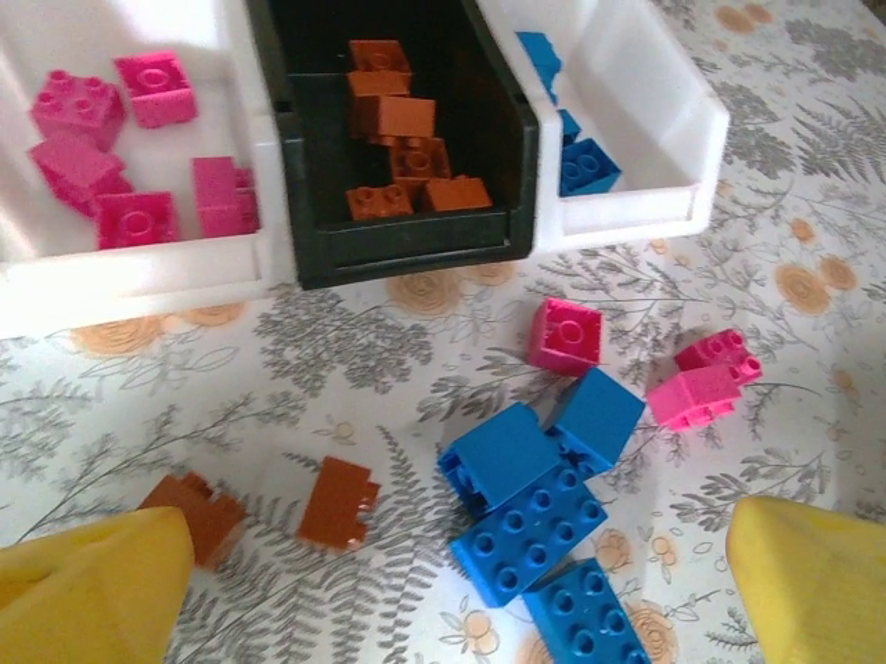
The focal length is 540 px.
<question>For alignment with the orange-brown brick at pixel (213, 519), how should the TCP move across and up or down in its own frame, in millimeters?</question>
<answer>left by 85, down by 71</answer>
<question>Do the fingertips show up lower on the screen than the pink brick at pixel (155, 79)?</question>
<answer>yes</answer>
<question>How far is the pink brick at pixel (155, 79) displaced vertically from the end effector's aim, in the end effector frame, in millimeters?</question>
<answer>up by 69</answer>
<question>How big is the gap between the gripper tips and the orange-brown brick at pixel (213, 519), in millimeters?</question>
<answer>133</answer>
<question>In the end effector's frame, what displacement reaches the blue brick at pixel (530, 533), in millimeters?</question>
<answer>right by 33, down by 102, forward by 97</answer>
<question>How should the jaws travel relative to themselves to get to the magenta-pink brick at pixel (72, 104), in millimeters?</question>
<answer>left by 187, up by 58, forward by 215</answer>
